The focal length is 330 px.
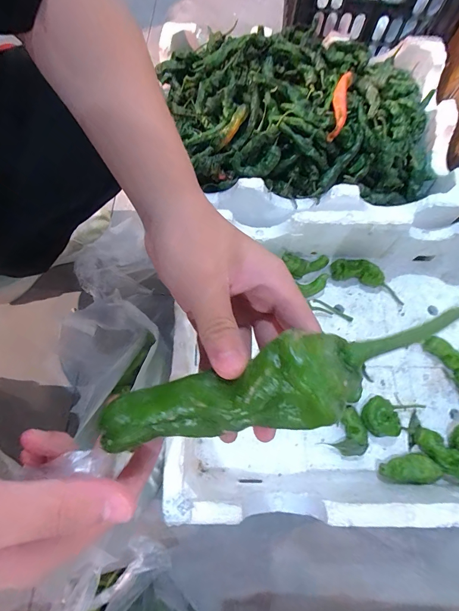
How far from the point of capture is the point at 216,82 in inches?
23.62

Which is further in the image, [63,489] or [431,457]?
[431,457]

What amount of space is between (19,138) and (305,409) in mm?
424

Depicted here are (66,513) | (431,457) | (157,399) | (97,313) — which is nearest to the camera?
(66,513)

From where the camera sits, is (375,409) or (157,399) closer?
(157,399)

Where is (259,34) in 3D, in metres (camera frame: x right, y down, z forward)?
(0.059, -0.530, 0.630)

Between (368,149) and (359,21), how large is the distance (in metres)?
0.33

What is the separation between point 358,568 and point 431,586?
4.58 inches

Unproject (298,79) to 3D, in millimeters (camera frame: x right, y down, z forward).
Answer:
(130, -429, 615)

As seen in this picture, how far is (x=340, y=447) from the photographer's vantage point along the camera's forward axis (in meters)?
0.55

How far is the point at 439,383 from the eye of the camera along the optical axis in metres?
0.61

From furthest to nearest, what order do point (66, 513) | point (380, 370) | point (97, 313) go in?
point (380, 370)
point (97, 313)
point (66, 513)

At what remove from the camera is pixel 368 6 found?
0.65 meters

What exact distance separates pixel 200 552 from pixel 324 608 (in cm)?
20.1

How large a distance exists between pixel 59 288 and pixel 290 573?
64.9 centimetres

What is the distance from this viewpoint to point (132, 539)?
19.59 inches

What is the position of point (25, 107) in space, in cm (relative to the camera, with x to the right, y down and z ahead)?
(-22.3, -21.6, 34.9)

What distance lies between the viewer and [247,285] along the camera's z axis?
7.69 inches

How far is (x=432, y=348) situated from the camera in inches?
23.70

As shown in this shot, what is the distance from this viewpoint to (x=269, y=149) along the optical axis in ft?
1.90

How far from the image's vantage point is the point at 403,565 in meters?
0.55

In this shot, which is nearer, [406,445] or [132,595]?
[132,595]

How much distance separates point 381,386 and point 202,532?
0.39m
